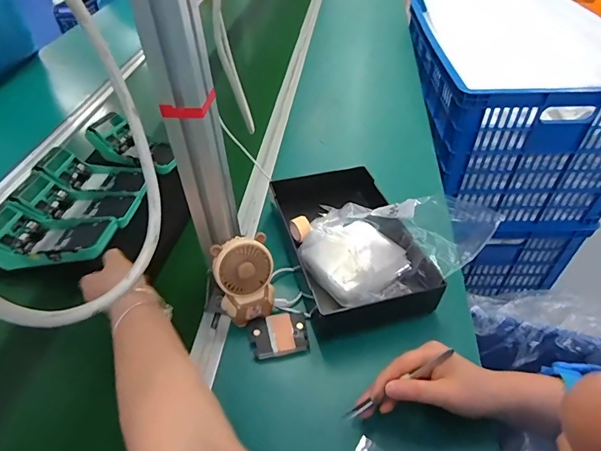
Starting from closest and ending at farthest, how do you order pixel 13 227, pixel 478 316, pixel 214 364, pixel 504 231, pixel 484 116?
pixel 214 364 → pixel 13 227 → pixel 478 316 → pixel 484 116 → pixel 504 231

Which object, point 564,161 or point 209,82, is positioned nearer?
point 209,82

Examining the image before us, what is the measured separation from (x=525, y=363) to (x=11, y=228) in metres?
0.788

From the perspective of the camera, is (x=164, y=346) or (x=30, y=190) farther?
(x=30, y=190)

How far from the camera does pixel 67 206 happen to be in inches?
25.65

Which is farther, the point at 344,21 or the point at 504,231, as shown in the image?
the point at 344,21

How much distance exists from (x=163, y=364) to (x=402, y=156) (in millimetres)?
1087

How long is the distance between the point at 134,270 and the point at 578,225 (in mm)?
1129

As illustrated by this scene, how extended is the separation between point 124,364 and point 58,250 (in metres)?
0.280

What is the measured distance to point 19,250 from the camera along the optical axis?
0.563 metres

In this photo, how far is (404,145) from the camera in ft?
4.149

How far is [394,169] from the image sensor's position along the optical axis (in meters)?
1.291

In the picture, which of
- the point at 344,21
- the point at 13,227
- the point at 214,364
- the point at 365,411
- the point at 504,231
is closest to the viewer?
the point at 365,411

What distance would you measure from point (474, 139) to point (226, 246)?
0.673 metres

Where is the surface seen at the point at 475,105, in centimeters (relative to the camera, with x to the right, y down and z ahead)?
(35.7, -24.6, 82.3)

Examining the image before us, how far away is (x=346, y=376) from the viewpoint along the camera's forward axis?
1.544ft

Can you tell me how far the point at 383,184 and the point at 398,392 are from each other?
0.986 m

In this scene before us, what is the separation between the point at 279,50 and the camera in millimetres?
1936

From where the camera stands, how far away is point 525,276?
46.65 inches

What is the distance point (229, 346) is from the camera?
472mm

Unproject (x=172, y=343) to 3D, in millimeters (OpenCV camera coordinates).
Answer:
(-122, 113, 385)

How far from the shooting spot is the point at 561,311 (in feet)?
2.240

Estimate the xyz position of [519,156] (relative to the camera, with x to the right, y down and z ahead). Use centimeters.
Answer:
(49.7, -15.7, 91.2)
